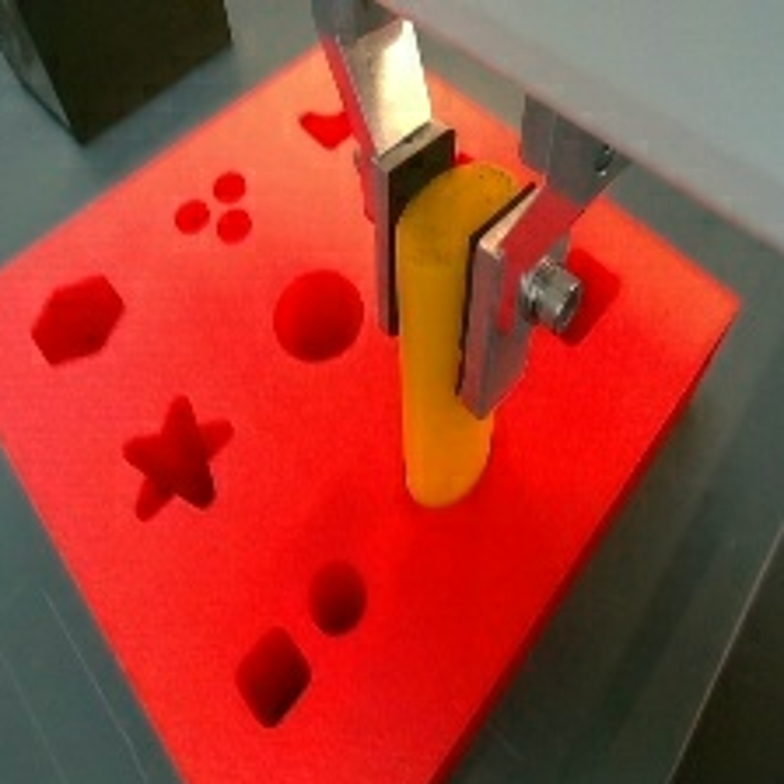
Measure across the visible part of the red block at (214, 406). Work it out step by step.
Actual size ≈ 23.7 cm
Edges: (4, 271), (545, 620)
Size in the image = √((545 - 4)² + (620 - 271)²) = 644 px
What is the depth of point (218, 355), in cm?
20.7
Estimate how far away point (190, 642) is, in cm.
16.3
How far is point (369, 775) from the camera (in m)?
0.15
